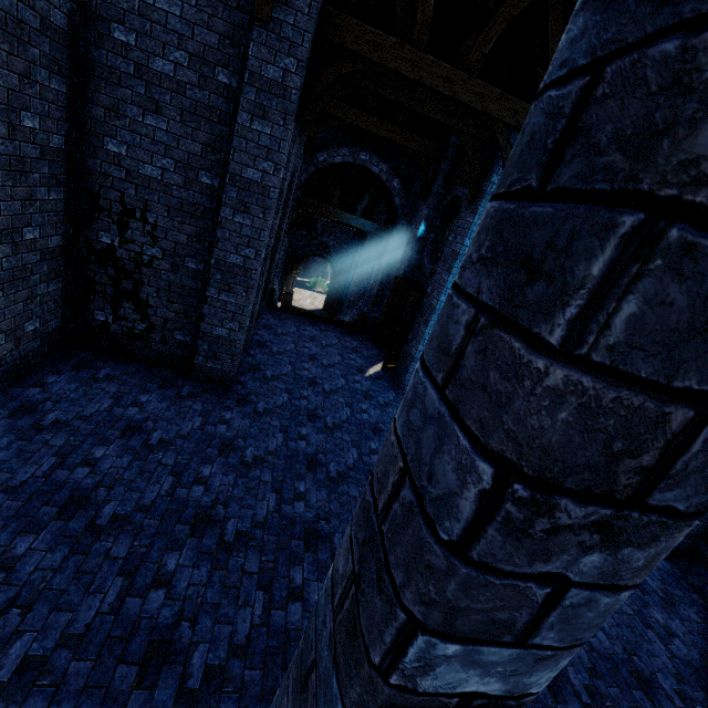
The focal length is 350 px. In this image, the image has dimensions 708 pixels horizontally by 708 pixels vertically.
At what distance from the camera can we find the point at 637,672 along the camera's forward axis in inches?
188

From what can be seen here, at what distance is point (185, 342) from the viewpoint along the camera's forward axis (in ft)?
24.3

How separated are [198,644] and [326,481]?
2.88 m

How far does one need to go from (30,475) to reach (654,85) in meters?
6.33

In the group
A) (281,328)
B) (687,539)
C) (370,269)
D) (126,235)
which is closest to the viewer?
(126,235)

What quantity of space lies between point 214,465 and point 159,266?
12.8 ft

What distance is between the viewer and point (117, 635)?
3367 millimetres

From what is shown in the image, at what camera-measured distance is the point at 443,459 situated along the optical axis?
69 cm

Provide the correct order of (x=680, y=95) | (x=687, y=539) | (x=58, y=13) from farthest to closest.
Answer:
(x=687, y=539)
(x=58, y=13)
(x=680, y=95)

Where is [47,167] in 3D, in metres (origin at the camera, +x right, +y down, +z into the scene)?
(-4.68, -2.84, 5.39)

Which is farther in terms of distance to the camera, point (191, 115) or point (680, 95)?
point (191, 115)

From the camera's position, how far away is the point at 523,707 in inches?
35.3

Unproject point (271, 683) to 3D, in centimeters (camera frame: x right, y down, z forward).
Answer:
(-80, 318, 342)

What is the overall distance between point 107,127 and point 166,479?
18.7 ft

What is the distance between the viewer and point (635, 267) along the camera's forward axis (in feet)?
1.49

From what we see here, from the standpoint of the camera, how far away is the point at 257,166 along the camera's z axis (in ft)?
19.6

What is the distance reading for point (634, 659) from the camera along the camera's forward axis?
16.2ft

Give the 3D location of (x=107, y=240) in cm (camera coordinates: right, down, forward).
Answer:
(-450, -207, 647)

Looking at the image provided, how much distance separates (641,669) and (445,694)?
6514 mm

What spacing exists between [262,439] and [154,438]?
1754 mm

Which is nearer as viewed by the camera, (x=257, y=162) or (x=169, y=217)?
(x=257, y=162)

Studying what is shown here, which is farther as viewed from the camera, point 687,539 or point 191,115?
point 687,539

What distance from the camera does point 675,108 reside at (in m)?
0.42
